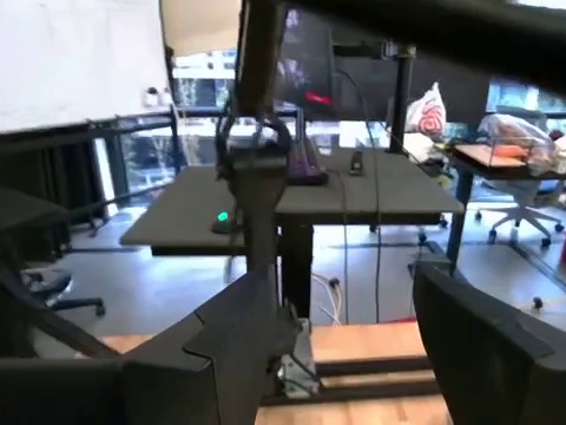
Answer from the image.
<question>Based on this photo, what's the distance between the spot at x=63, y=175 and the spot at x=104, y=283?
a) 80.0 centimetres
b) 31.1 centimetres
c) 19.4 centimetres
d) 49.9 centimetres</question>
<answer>a</answer>
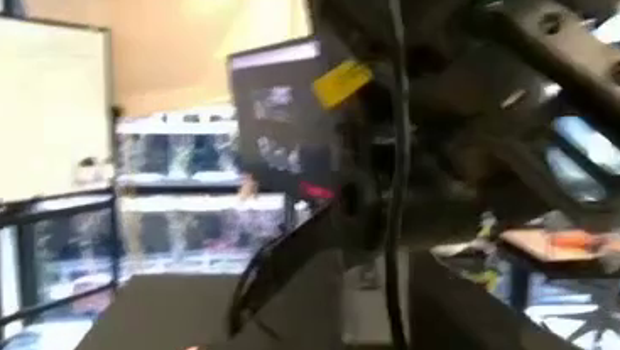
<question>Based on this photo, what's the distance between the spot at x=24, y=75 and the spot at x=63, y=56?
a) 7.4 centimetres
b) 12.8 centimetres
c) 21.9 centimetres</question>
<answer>c</answer>
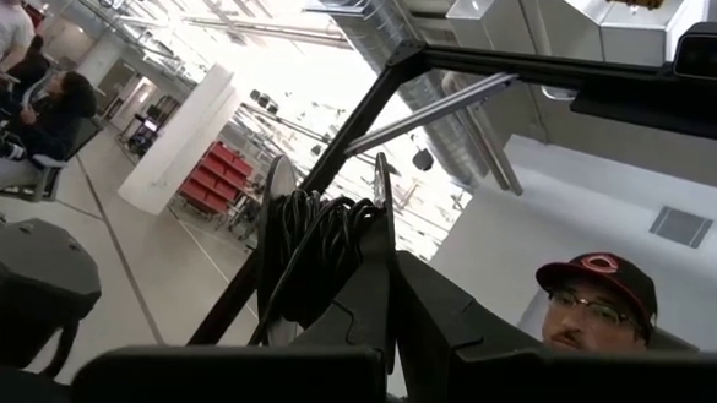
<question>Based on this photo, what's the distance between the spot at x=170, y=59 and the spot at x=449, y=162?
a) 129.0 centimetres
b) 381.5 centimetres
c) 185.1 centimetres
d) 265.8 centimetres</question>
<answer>b</answer>
